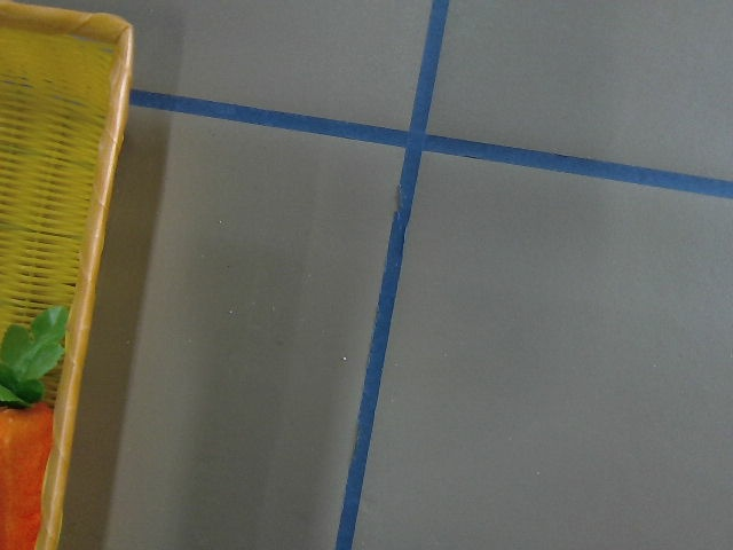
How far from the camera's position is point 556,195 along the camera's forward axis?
321 mm

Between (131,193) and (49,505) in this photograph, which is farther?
(131,193)

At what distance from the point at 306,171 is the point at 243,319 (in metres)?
0.101

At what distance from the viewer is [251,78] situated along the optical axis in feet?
1.090

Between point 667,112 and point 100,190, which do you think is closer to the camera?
point 100,190

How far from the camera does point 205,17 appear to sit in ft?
1.095

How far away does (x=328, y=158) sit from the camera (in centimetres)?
33.0

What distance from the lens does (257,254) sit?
1.092 feet

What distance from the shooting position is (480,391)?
0.326 metres

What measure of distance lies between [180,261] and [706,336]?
0.325 metres

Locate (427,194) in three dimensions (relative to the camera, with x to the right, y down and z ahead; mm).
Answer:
(37, -49, 327)

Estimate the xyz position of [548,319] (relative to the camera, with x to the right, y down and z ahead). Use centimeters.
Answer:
(11.0, 2.8, 32.2)

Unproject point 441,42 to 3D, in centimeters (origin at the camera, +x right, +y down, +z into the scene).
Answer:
(4.5, -14.2, 32.6)

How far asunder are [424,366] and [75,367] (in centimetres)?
19.5

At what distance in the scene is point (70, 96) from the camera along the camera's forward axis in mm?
324

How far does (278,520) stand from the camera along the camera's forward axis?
33.4 centimetres

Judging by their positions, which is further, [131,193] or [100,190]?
[131,193]

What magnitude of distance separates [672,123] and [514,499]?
9.70 inches

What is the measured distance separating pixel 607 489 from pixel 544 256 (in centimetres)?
14.7

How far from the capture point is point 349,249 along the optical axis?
1.083ft

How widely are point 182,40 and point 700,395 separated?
38.7 cm
